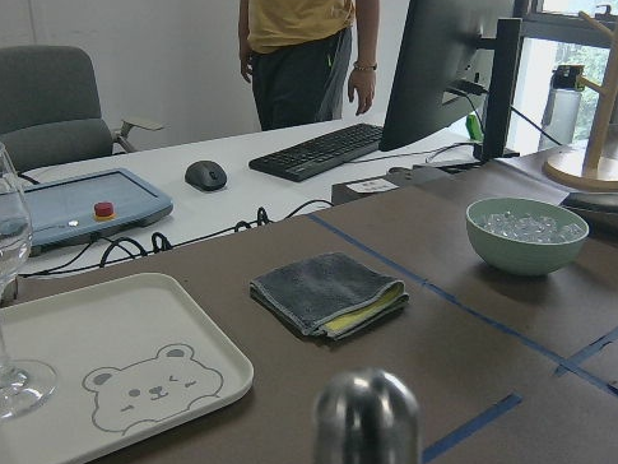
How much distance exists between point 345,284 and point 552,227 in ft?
0.875

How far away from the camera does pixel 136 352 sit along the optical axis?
1.706 ft

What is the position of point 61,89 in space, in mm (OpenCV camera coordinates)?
(-840, -483, 2041)

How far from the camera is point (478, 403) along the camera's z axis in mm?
473

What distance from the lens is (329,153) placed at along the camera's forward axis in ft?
4.354

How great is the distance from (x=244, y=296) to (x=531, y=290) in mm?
311

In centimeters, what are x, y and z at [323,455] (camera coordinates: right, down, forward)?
(0.3, 4.6, 12.2)

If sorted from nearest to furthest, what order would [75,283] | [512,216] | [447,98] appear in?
[75,283] < [512,216] < [447,98]

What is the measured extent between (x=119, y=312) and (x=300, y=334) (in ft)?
0.581

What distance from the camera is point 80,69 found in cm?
207.6

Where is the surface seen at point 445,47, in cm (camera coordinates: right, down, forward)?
(22.7, -30.7, 98.5)

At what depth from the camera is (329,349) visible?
0.532 m

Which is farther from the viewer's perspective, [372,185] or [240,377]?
[372,185]

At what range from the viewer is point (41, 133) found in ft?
6.497

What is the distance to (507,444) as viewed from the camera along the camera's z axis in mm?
433

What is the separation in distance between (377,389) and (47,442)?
378 mm

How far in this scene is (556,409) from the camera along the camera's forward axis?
0.467m

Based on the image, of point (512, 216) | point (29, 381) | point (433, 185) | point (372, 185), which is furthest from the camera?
point (372, 185)

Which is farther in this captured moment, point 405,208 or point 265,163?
point 265,163

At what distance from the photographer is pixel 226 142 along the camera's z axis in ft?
4.754

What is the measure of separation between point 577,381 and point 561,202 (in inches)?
16.18

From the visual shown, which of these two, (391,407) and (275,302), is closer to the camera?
(391,407)

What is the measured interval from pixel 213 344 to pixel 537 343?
0.985ft
